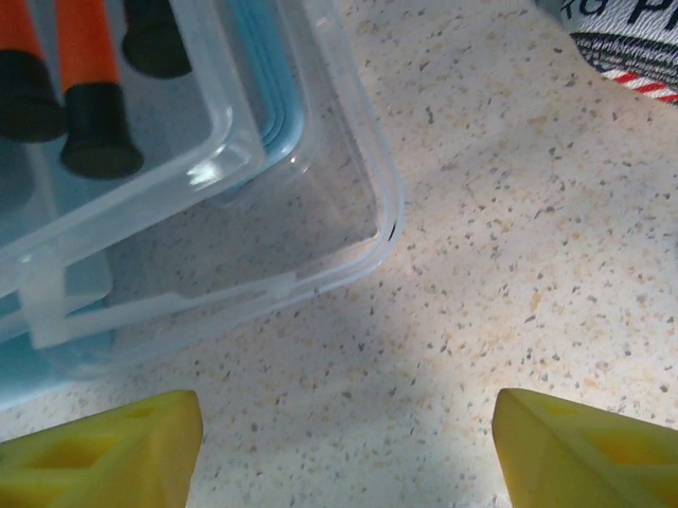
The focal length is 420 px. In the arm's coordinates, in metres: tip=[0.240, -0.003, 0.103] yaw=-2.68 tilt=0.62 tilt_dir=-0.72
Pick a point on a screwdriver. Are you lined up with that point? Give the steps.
Screwdriver: pixel (32, 115)
Spot straight below the gripper: (402, 358)
Gap right in the picture ~ -0.069 m
Gap up in the picture ~ 0.069 m
Picture right, in the arm's axes = (cos(yaw), sin(yaw)) = (cos(-2.68), sin(-2.68)) = (-0.895, -0.445)
Picture up, in the arm's axes = (-sin(yaw), cos(yaw)) = (0.445, -0.895)
Move = gap right * picture right + gap up * picture up = -0.069 * (-0.895, -0.445) + 0.069 * (0.445, -0.895) = (0.092, -0.031) m
New position = tip + move = (0.240, -0.003) + (0.092, -0.031) = (0.332, -0.034) m
Length of the move = sqrt(0.092**2 + (-0.031)**2) = 0.097 m
Lined up (within 0.02 m)? 0.097 >= 0.02, so no
